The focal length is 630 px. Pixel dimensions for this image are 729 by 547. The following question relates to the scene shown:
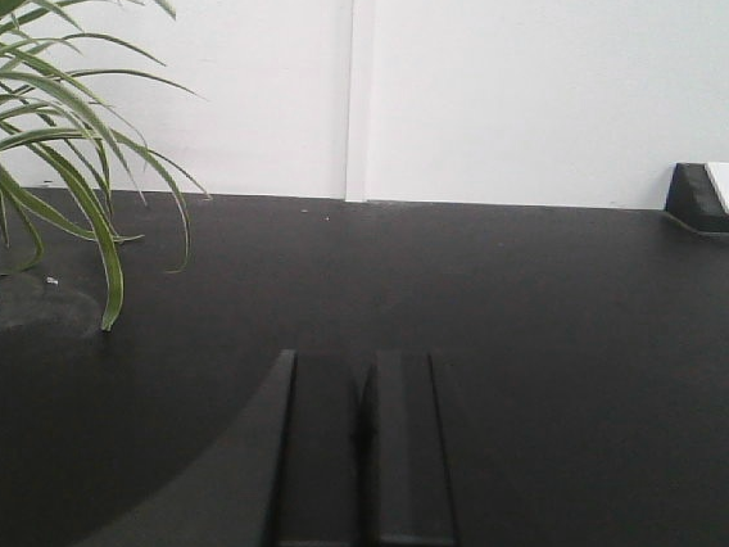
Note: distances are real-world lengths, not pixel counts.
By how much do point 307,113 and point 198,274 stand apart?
0.302 meters

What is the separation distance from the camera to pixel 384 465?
0.086 m

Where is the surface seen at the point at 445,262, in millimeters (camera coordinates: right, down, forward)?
(86, -12, 668)

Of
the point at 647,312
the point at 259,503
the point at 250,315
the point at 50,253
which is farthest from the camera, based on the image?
the point at 50,253

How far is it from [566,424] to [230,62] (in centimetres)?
59.0

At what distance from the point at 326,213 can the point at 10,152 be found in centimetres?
41.1

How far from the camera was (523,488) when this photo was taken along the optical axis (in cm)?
36.4

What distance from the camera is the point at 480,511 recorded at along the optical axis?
0.253 feet

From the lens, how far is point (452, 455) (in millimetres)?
89

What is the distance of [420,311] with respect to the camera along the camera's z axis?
0.558 metres

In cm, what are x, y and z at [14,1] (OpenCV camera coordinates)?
(-20.6, -16.0, 36.8)

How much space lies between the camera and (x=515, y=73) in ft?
2.643

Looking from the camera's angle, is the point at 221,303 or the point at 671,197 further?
the point at 671,197

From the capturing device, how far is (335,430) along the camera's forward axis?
9.6 cm

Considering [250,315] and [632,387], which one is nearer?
[632,387]

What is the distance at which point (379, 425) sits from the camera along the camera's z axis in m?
0.093

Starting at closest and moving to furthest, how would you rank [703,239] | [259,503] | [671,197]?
[259,503]
[703,239]
[671,197]

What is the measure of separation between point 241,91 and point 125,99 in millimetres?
146

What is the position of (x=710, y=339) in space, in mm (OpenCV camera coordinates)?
(290, 55, 538)

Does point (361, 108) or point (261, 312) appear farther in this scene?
point (361, 108)

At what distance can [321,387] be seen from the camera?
0.107 metres

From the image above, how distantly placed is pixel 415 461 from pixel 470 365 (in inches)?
15.89

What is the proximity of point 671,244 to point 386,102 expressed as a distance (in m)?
0.389
